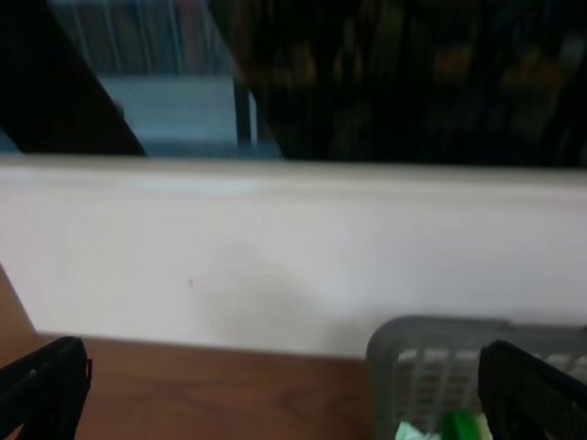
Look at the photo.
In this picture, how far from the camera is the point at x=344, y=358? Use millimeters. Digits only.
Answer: 760
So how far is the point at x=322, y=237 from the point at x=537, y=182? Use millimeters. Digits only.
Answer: 310
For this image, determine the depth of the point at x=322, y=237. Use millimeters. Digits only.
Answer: 605
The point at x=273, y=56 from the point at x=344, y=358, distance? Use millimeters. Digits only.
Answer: 550
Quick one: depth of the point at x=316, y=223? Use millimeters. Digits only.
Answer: 591
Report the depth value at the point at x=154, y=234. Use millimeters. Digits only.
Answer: 629
